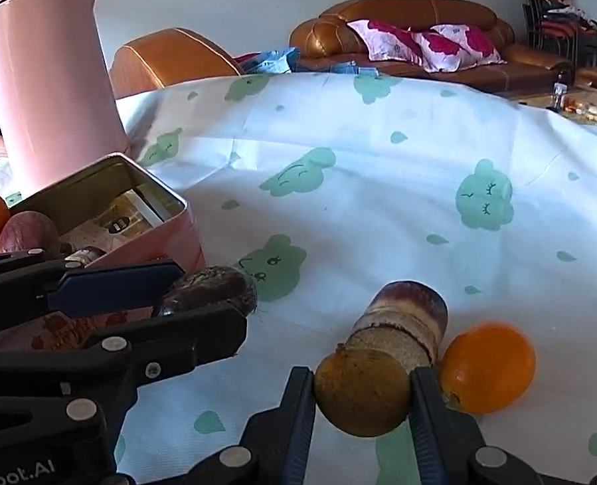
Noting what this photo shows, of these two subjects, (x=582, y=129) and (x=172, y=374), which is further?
(x=582, y=129)

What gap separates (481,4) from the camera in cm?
301.4

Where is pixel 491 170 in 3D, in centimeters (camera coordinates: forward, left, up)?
(27.9, -14.3, 5.7)

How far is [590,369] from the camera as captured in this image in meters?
0.146

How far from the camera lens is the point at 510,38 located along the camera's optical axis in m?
2.934

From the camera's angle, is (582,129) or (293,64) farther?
(293,64)

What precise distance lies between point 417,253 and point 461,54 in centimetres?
263.3

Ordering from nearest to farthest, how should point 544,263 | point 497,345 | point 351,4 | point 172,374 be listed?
point 172,374, point 497,345, point 544,263, point 351,4

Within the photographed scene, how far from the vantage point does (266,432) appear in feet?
0.285

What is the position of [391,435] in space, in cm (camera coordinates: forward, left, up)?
(14.3, -3.5, -7.5)

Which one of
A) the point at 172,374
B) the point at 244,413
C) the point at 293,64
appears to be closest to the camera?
the point at 172,374

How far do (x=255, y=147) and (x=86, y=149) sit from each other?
17.5 cm

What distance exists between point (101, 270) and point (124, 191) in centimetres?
20.1

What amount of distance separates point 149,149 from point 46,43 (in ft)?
0.558

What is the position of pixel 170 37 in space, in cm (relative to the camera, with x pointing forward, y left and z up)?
(130.9, 48.6, 74.6)

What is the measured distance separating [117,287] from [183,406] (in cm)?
6.0

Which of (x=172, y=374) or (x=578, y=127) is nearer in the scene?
(x=172, y=374)

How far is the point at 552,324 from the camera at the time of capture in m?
0.174

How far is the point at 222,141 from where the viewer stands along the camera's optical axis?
0.380 metres

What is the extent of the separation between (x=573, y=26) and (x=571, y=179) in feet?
12.324

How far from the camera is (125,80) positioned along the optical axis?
4.685 ft

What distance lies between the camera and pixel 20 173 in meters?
0.356

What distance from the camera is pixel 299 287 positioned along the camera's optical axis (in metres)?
0.221
